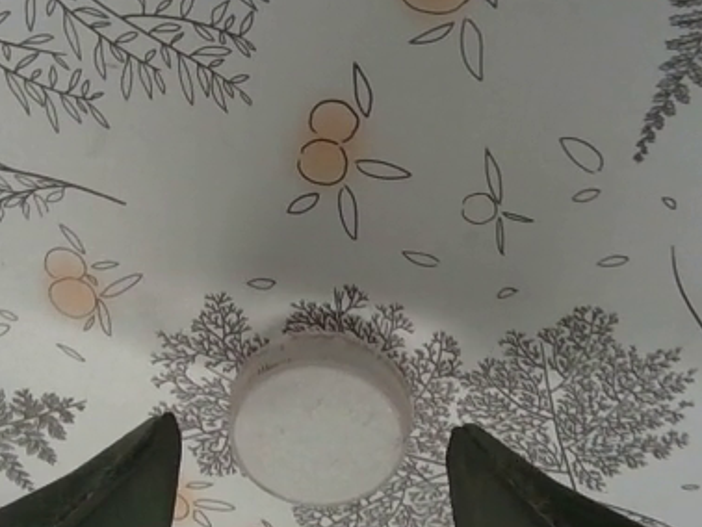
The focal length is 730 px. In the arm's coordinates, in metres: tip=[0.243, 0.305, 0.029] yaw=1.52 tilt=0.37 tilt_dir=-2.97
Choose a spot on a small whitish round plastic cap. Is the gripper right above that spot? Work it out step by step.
Small whitish round plastic cap: pixel (322, 416)
Spot straight below the gripper: (313, 421)
Error right in the picture ≈ 0.002 m
Error up in the picture ≈ 0.001 m
Picture right, in the arm's axes = (cos(yaw), sin(yaw)) = (cos(1.52), sin(1.52)) = (0.051, 0.999)
Picture up, in the arm's axes = (-sin(yaw), cos(yaw)) = (-0.999, 0.051)
Move = error right · picture right + error up · picture up = 0.002 · (0.051, 0.999) + 0.001 · (-0.999, 0.051) = (-0.001, 0.002) m
Target = tip + move = (0.243, 0.305) + (-0.001, 0.002) = (0.242, 0.307) m
Distance to move = √((-0.001)² + 0.002²) = 0.002 m
Lined up (within 0.02 m)? 0.002 < 0.02, so yes
